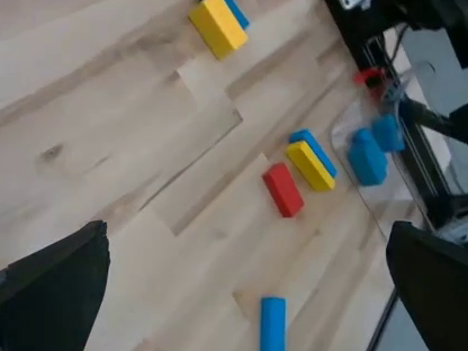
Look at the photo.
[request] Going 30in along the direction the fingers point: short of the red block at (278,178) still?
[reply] No.
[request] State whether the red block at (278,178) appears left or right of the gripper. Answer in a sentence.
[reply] Relative to the gripper, the red block at (278,178) is on the right.
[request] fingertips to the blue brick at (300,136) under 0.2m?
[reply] No.
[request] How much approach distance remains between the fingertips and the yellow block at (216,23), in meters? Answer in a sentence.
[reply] The gripper's remaining advance to be level with the yellow block at (216,23) is 0.319m.
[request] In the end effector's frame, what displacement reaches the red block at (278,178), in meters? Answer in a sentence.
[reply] In the end effector's own frame, reaching the red block at (278,178) takes a move of 0.060m right, 0.096m down and 0.307m forward.
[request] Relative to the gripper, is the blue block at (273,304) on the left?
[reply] No.
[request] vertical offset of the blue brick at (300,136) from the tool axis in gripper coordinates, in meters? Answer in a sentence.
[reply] The TCP, moving up or down in the gripper frame to center on the blue brick at (300,136), needs to go 0.056m down.
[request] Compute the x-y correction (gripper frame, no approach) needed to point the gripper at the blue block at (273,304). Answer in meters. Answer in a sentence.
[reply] To center the blue block at (273,304) on the tool axis, the gripper moves 0.050m right and 0.213m down.
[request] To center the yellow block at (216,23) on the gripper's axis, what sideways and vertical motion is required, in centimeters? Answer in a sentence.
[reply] The sideways and vertical offset from the gripper's axis to the yellow block at (216,23) is 1.3cm left and 7.5cm up.
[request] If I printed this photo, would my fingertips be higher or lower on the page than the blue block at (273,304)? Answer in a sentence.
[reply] The fingertips are higher in the photo.
